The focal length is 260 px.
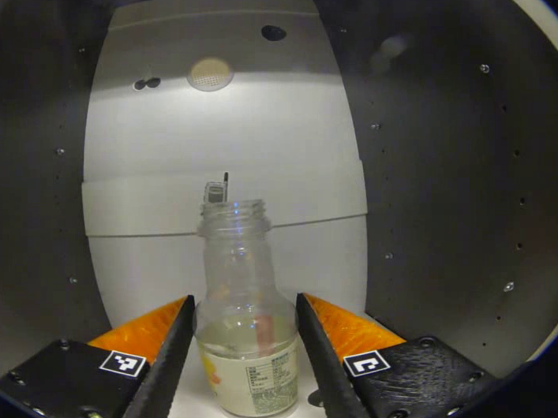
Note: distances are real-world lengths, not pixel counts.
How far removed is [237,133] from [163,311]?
0.152 metres

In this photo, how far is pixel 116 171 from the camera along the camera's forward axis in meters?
0.167

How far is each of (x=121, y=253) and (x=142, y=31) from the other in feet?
0.770

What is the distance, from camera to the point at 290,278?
199 millimetres

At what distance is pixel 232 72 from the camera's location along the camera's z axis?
0.592 feet

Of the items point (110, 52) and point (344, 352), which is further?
point (110, 52)

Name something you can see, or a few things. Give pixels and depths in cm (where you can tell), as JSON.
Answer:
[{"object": "white back panel", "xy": [223, 137], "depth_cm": 18.4}, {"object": "clear glass bottle", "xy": [245, 326]}]

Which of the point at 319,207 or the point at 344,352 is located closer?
the point at 344,352

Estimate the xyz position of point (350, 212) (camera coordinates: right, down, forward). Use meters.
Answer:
(0.061, 0.004, 0.209)

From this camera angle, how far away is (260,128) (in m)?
0.189

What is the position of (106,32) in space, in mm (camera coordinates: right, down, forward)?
(-171, -201, 148)

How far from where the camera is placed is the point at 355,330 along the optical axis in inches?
4.20

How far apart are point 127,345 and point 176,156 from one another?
151mm

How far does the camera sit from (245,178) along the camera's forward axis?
18.8cm

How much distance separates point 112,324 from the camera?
17.3 cm

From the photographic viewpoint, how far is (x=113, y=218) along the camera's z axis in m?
0.166

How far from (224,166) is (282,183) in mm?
47
